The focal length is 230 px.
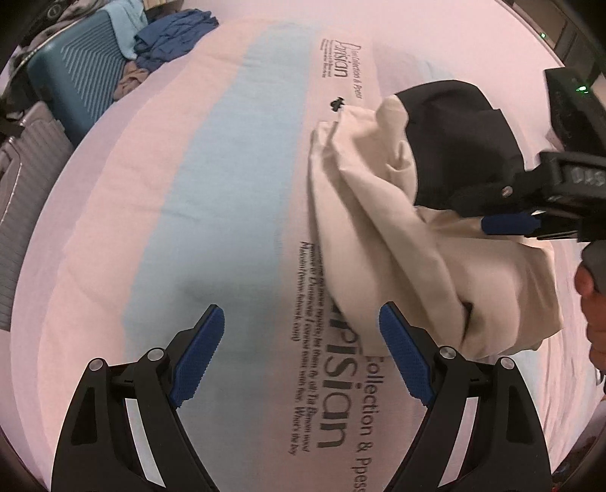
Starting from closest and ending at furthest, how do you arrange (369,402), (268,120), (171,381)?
1. (171,381)
2. (369,402)
3. (268,120)

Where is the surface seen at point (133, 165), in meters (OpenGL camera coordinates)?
(-0.256, 0.129, -0.272)

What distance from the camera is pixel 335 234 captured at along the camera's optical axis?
229 millimetres

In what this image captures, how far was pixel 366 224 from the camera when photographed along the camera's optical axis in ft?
0.73

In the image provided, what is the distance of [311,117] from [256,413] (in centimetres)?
41.9

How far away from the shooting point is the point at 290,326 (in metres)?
0.22

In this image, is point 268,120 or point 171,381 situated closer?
point 171,381

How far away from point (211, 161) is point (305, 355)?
0.854 ft

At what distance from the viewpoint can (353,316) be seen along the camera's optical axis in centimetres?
20.7

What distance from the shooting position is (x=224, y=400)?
187mm

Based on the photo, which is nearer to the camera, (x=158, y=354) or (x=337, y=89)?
(x=158, y=354)

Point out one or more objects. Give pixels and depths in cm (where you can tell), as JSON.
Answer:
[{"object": "black garment", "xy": [458, 140]}, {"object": "pink bed sheet", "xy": [235, 170], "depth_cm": 27.2}, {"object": "teal suitcase", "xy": [79, 79]}, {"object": "cream garment", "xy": [413, 242]}]

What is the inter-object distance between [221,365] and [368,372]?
148 millimetres

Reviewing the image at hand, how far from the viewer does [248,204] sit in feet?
0.84

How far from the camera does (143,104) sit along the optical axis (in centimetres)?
33.9

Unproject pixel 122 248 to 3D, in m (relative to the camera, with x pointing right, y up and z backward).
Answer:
(-0.218, 0.001, -0.224)

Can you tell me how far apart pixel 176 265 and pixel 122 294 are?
0.264 ft

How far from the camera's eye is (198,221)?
0.24 meters
